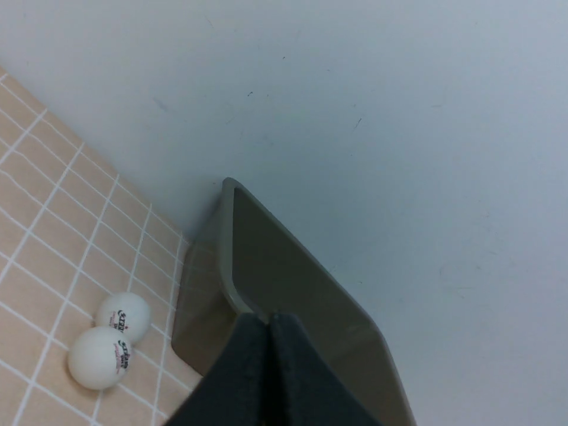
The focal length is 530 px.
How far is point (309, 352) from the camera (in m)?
0.10
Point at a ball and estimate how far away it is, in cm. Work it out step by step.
Pixel: (102, 348)
Edges: (77, 339), (122, 376)
Span in the image = √((122 - 77)² + (376 - 339)²) = 58 px
Real span ≈ 3.7 cm
Depth = focal length · real span / span in the image = 530 · 3.7 / 58 = 33.8 cm
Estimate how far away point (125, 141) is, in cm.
57.5
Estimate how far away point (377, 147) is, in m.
0.58
